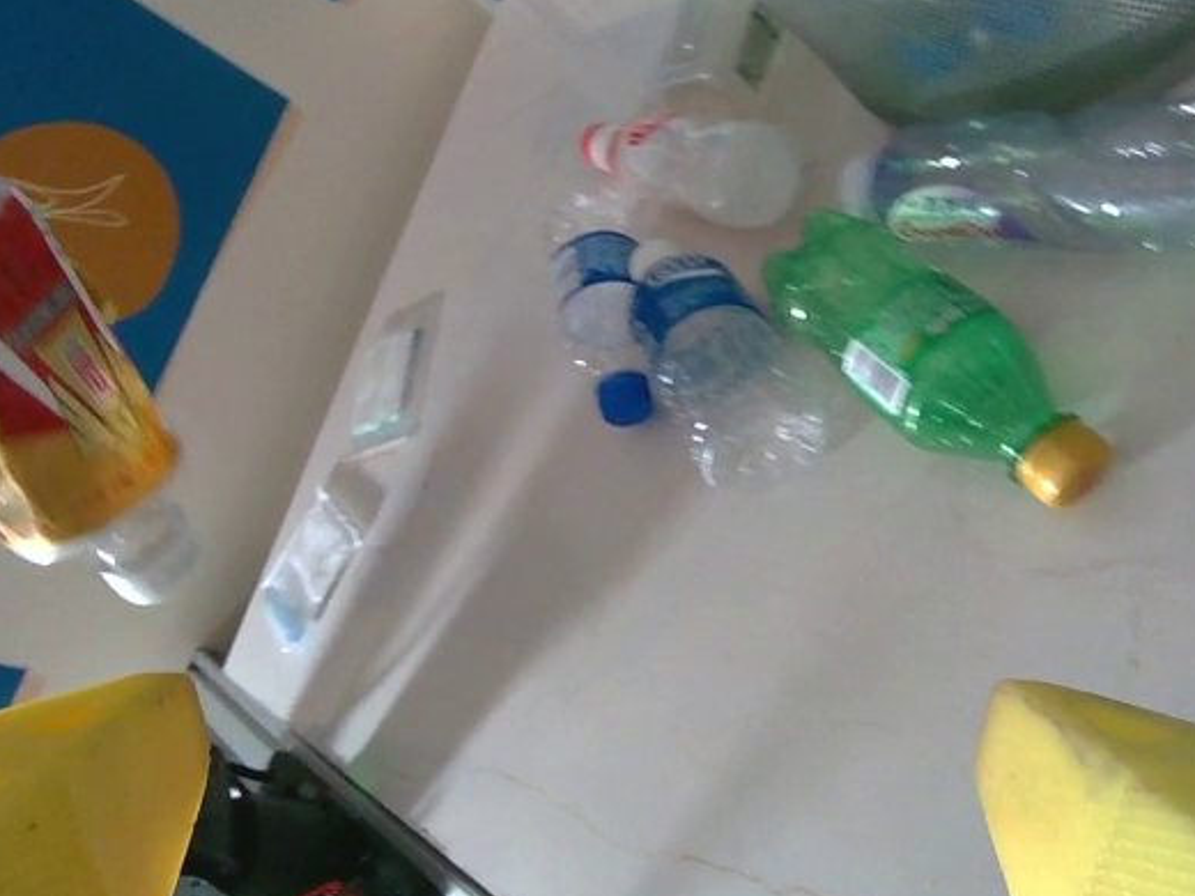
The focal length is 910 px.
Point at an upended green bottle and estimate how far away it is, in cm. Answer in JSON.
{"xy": [929, 352], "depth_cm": 33.7}
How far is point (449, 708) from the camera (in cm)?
53.3
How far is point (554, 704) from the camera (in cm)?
47.6
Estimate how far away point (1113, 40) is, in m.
0.34
